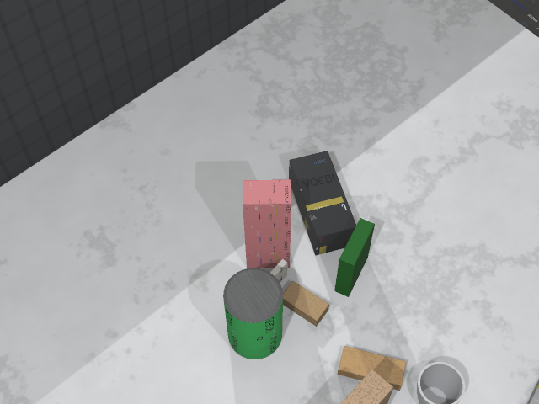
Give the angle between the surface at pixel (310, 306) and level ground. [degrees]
0
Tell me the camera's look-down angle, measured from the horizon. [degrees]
59
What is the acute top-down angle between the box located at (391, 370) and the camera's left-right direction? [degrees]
15
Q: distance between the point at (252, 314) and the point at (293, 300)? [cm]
12.9
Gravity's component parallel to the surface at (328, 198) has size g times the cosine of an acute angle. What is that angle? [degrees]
90
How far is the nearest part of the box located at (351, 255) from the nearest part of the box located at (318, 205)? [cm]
0.8
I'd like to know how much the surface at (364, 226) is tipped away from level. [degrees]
0
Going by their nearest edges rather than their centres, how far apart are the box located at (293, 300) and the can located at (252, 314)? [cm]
1.9
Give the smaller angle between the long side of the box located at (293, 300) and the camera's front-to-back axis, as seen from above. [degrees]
54
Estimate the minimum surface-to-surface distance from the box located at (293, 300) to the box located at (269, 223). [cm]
2.7
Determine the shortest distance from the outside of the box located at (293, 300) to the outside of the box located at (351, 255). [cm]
2.6
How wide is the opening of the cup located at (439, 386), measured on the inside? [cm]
4.7
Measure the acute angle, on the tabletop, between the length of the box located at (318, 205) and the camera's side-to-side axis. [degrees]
74
